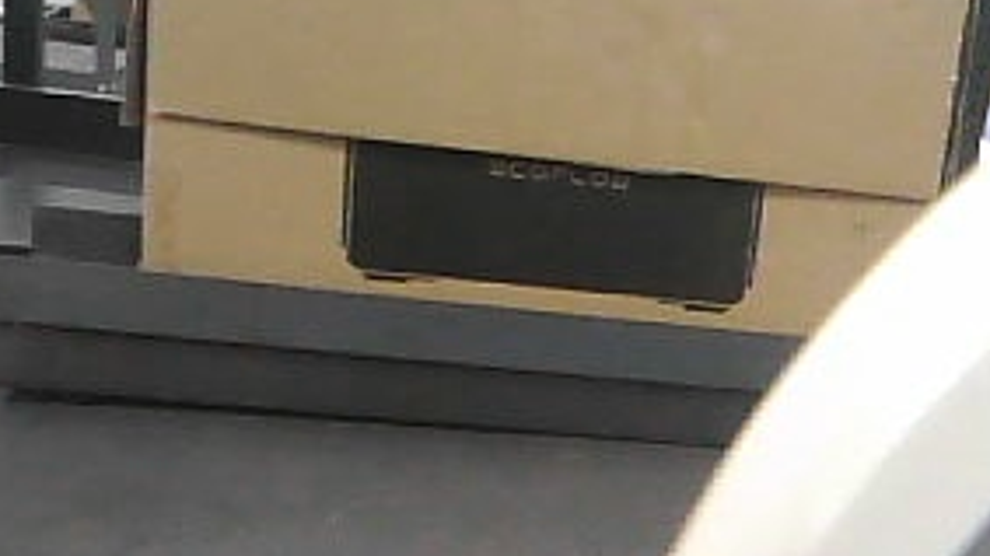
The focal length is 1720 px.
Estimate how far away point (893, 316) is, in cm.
8.5
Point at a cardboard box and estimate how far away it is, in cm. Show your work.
Position in the image: (439, 103)
Edge pixels: (147, 68), (942, 167)
Apparent size = sqrt((942 - 147)^2 + (167 - 68)^2) = 801 px
True size ≈ 44.2 cm
Depth = focal length * true size / apparent size = 1720 * 44.2 / 801 = 94.9 cm
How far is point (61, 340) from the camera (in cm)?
94.3
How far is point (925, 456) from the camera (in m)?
0.08
